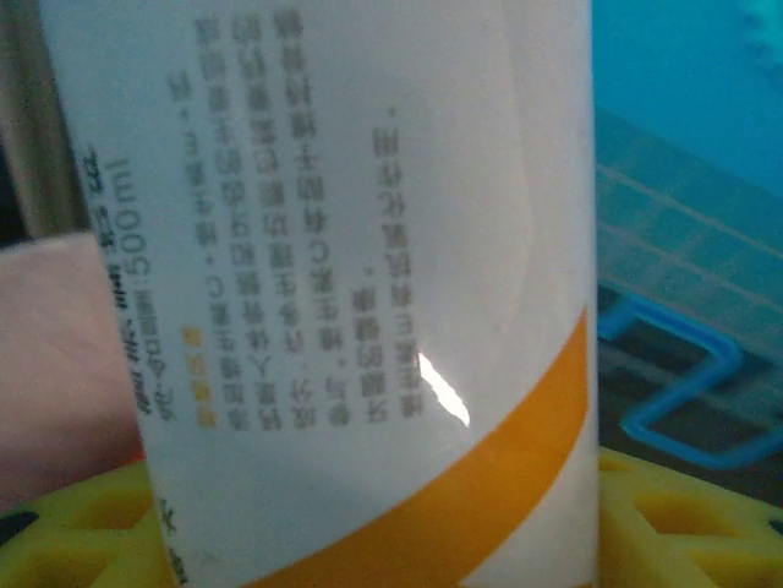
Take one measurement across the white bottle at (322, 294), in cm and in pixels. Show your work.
Actual size: about 5.3 cm
Opposite edges: (114, 294), (593, 294)
Size in pixels = 593 - 114 = 479 px
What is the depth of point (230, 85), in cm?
4.2
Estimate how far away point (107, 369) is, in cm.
28.0
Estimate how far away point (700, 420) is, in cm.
44.8
